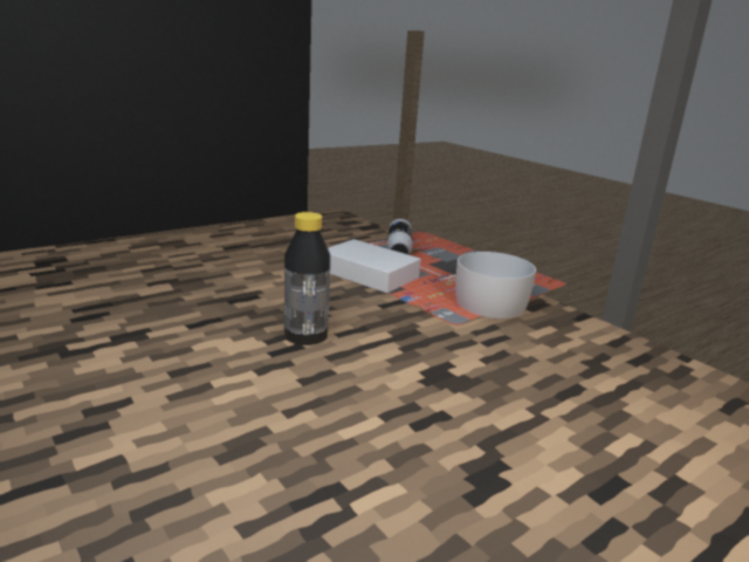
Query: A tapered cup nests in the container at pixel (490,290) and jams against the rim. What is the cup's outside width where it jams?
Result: Roughly 4 inches.
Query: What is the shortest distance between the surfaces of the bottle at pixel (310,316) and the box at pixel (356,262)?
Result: Roughly 6 inches.
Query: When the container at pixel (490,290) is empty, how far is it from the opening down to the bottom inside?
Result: Roughly 2 inches.
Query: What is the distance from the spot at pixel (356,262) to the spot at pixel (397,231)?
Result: Roughly 6 inches.
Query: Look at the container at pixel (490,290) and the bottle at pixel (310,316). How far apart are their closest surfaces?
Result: Roughly 8 inches.
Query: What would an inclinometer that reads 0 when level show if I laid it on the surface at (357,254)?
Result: Roughly 0 deg.
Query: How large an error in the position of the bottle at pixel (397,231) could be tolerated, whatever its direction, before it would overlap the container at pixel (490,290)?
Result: Roughly 5 inches.
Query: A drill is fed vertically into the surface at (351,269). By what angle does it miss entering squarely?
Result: Roughly 90 deg.
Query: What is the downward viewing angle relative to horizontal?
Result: Roughly 22 deg.
